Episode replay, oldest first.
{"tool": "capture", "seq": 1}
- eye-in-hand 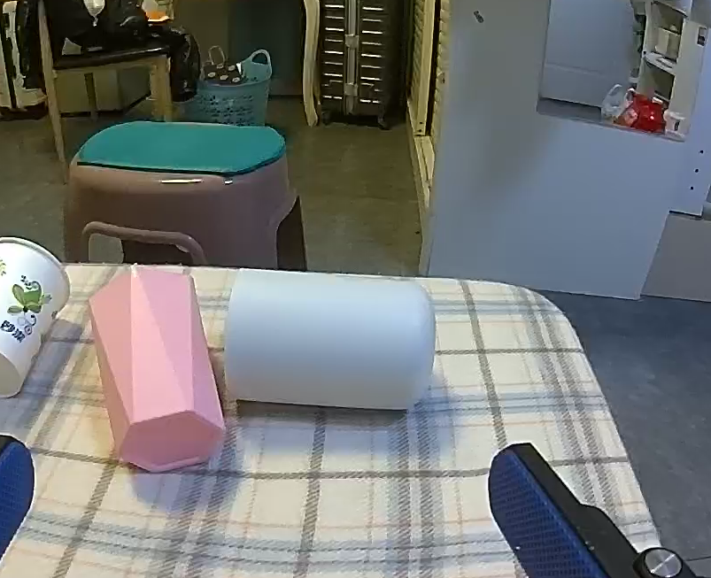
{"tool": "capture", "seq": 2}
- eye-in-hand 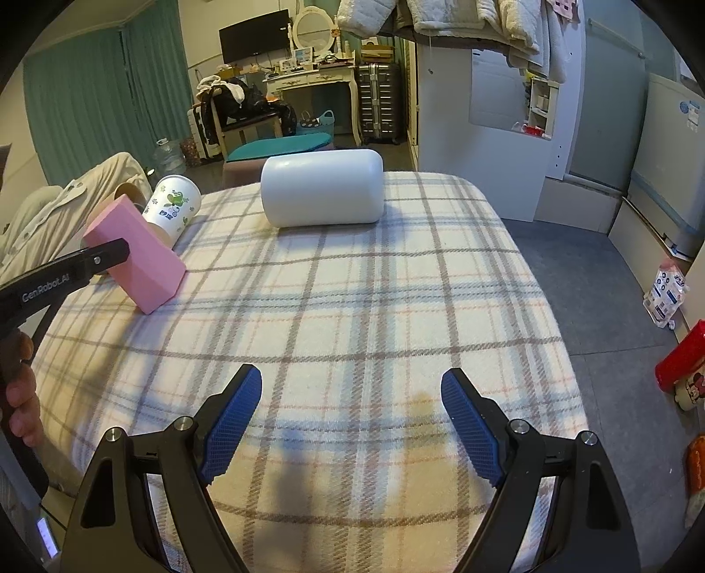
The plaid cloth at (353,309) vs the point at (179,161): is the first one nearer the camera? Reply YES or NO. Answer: YES.
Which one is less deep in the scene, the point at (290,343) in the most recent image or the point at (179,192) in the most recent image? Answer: The point at (290,343) in the most recent image.
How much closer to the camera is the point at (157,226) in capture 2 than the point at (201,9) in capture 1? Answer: 1.92m.
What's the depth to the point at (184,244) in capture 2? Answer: 0.27m.
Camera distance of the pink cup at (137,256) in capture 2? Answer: 0.17m.
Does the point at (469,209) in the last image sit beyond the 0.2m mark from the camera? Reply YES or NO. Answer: YES.
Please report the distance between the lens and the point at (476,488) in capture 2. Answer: 0.10m.
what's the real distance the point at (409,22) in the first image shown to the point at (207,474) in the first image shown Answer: 2.23m.
